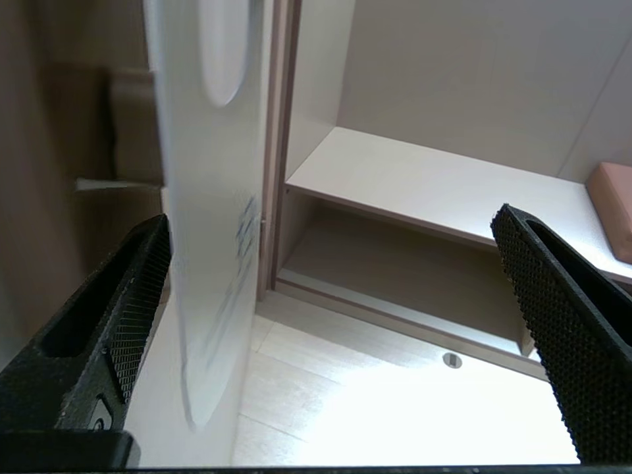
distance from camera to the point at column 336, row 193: 1168 millimeters
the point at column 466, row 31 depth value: 1180 millimeters
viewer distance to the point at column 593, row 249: 1053 millimeters
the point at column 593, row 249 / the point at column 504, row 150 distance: 412 millimeters
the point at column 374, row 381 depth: 1149 millimeters
